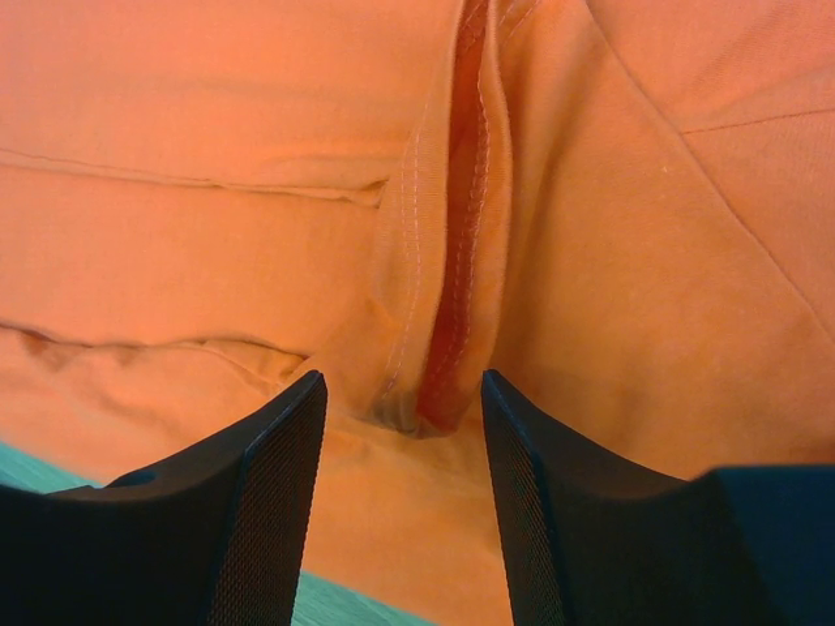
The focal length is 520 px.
the orange fabric located at 398,198 depth (from camera): 159 millimetres
